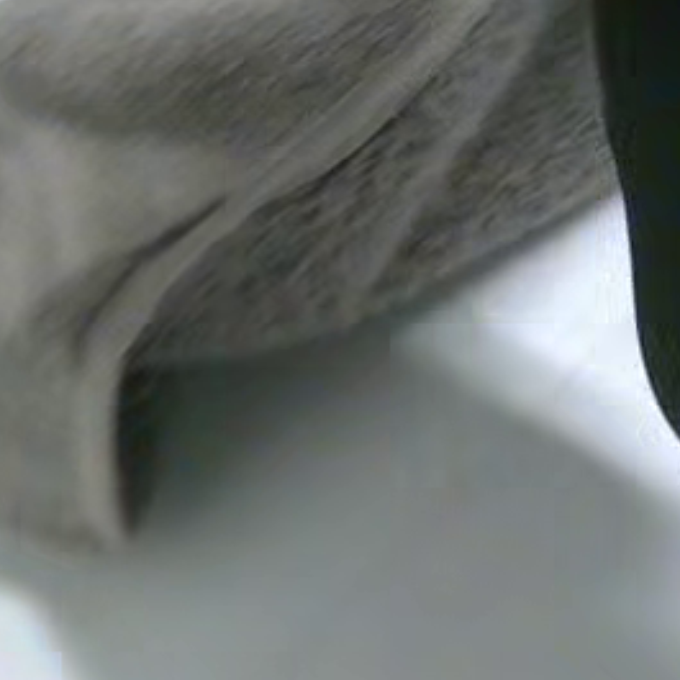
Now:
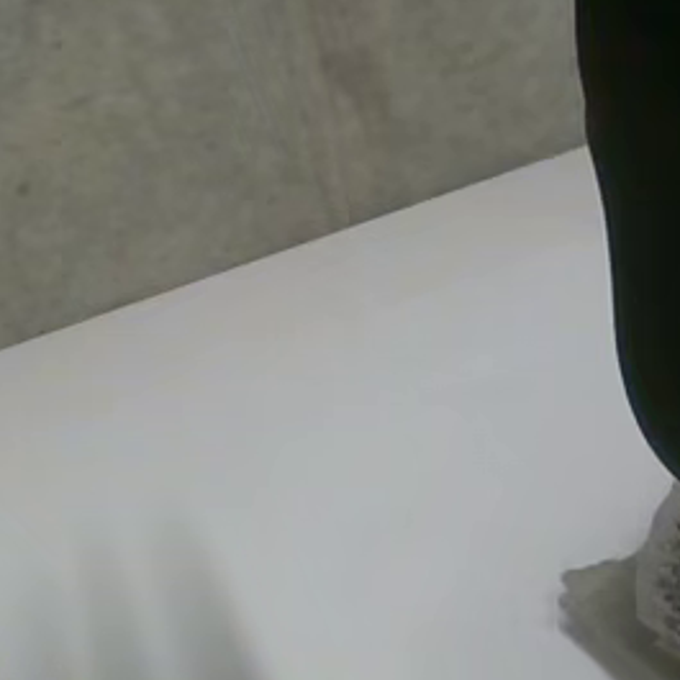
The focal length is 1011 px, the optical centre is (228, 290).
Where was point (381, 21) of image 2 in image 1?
out of view
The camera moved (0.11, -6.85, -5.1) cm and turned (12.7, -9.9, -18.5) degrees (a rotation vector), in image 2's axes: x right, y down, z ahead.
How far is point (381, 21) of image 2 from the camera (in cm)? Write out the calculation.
Same point in image 1: out of view, so can't triangulate
Estimated depth: about 70.0 cm
